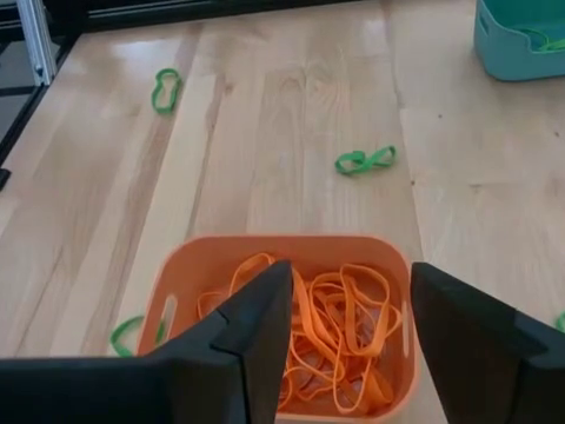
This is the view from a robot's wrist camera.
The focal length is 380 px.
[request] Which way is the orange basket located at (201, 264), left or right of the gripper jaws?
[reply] Confirmed: left.
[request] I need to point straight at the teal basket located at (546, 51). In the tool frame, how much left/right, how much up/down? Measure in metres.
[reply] Move 0.197 metres right and 0.073 metres up.
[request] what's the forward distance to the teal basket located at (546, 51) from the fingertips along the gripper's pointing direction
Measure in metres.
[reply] Roughly 0.276 metres ahead of the tips.
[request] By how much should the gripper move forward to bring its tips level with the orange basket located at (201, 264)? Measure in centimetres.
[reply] That'd be 13.6 centimetres.
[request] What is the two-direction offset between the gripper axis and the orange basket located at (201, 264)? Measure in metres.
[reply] Shift 0.089 metres left and 0.068 metres down.
